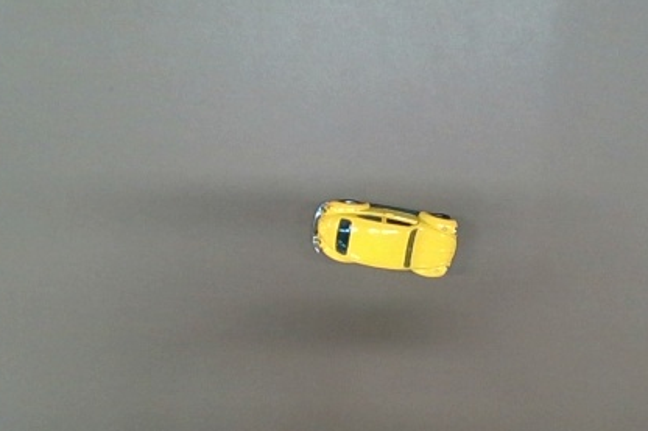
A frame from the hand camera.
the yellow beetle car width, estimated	4.6 centimeters.
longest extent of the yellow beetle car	10.7 centimeters.
